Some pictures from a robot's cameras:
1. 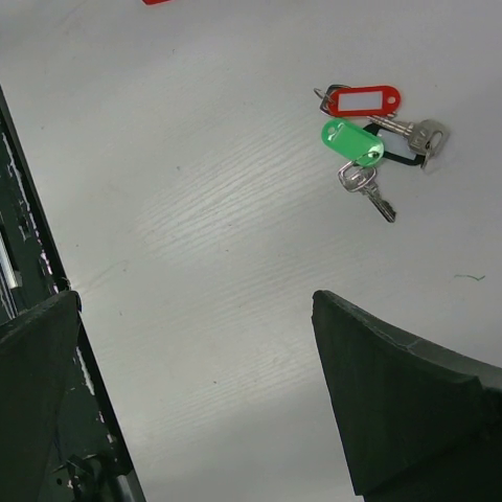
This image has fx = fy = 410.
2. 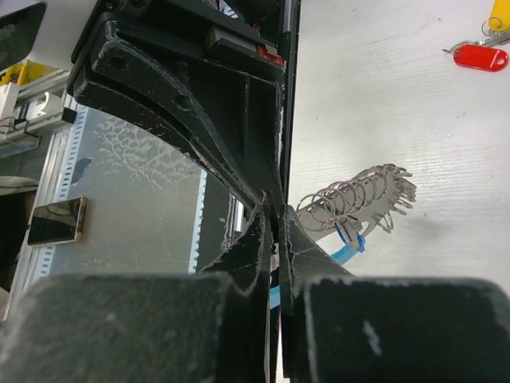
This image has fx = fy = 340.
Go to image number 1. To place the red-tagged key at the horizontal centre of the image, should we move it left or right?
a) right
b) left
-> b) left
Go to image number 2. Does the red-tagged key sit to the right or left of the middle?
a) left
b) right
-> b) right
